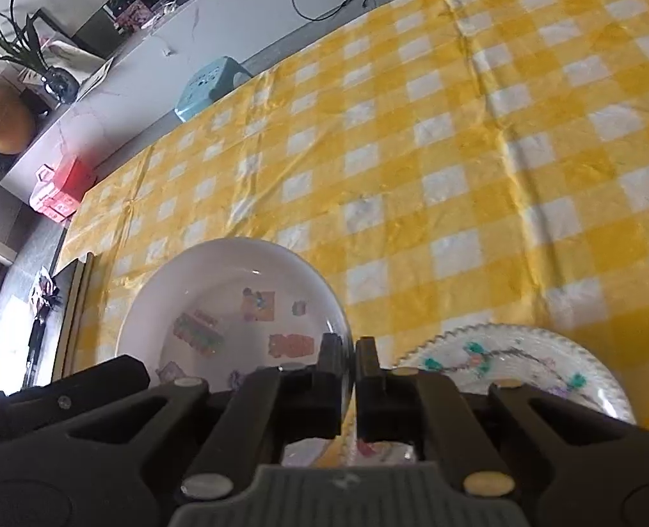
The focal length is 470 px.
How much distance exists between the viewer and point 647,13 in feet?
0.899

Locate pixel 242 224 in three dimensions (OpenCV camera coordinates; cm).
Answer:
(-7.3, -3.4, 42.3)

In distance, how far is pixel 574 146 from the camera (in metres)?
0.269

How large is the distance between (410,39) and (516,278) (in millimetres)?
276

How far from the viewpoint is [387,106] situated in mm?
390

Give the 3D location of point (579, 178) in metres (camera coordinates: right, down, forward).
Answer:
(0.154, -0.050, 0.258)

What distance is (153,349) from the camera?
6.60 inches

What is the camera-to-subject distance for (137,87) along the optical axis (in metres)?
1.667

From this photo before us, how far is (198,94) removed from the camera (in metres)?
1.315

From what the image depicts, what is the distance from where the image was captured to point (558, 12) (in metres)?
0.329

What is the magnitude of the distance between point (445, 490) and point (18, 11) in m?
2.271

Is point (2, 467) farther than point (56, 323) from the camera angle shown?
No

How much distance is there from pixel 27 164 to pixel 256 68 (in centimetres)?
133.1

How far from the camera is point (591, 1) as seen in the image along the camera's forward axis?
1.022 feet

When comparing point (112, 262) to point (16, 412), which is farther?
point (112, 262)

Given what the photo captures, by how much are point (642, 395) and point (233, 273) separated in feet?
0.632

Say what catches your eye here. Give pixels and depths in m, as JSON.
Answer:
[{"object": "bowl", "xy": [230, 308], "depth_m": 0.168}]

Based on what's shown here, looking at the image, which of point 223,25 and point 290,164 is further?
point 223,25
